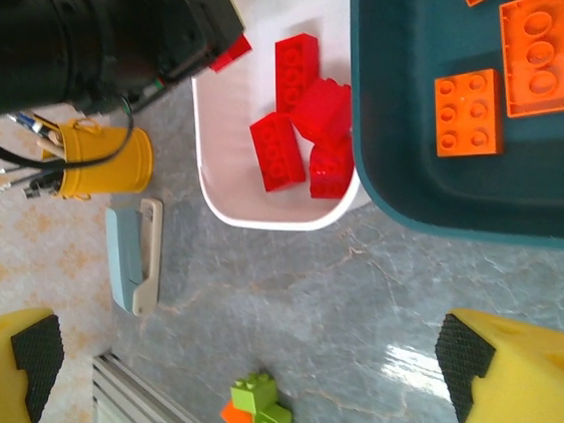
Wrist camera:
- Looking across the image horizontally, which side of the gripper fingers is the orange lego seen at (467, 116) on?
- Right.
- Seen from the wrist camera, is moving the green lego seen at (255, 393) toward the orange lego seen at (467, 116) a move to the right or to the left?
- Right.
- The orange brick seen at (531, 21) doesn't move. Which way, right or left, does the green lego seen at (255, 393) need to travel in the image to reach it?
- Right.
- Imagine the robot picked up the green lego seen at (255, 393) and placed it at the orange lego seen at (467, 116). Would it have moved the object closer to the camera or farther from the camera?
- Closer.
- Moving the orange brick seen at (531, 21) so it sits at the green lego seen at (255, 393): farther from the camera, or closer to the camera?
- Farther.
